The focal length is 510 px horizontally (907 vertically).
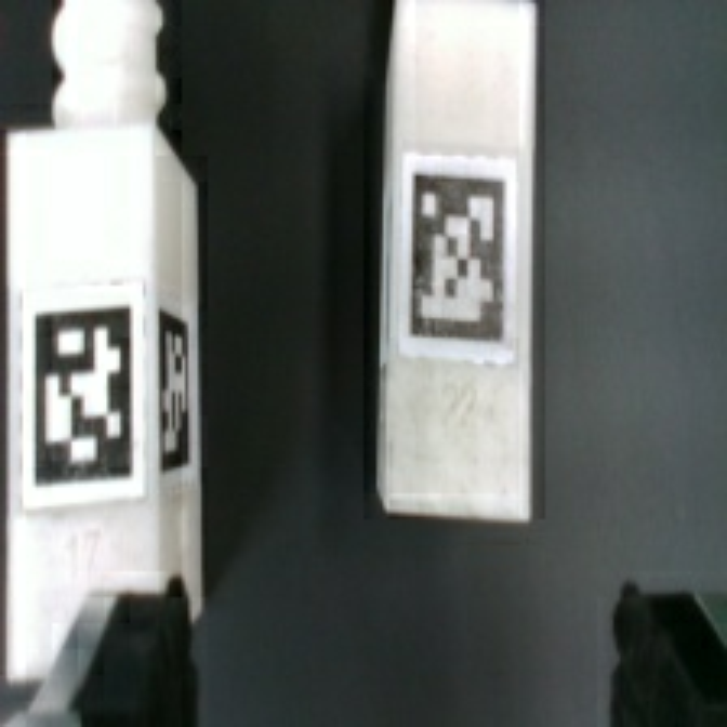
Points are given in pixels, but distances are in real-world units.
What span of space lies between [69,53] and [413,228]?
0.081 metres

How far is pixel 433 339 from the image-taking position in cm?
10.8

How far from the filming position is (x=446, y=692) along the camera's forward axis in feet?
0.437

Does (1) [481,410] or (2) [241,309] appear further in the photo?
(2) [241,309]

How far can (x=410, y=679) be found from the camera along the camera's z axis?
0.132 metres

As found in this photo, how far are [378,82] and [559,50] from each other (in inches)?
2.02

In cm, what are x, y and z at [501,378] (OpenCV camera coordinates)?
(2.8, 0.2, 10.8)

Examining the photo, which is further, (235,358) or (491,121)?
(235,358)

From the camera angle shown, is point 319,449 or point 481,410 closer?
point 481,410

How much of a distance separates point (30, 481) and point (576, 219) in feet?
0.446

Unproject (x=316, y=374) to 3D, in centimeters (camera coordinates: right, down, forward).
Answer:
(-1.4, 0.3, 13.7)

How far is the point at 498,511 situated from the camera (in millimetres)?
107

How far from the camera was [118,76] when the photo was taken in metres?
0.116

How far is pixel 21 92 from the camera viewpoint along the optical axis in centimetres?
13.9

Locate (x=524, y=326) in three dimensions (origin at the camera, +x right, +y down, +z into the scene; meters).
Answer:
(0.033, -0.004, 0.109)

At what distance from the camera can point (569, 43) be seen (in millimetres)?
145

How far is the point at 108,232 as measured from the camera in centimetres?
10.7

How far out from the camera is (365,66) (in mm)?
143

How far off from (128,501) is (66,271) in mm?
30

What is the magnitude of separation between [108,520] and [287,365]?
0.048 meters

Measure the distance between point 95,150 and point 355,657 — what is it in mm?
90
